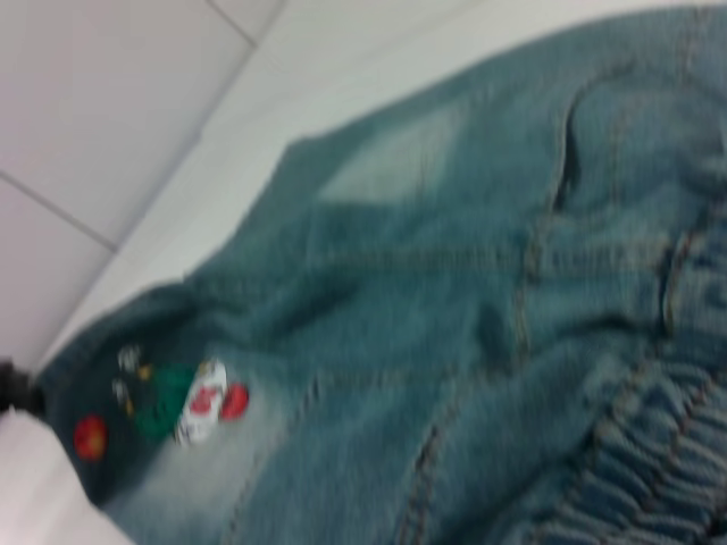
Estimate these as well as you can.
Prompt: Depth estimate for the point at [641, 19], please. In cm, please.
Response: 35.2

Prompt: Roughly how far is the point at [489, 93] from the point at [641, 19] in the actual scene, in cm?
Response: 9.7

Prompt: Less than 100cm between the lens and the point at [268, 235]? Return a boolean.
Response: True

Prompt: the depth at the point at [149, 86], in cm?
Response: 96.6

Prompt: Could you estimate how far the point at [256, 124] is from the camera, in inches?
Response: 32.2

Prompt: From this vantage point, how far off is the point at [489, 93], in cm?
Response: 42.2

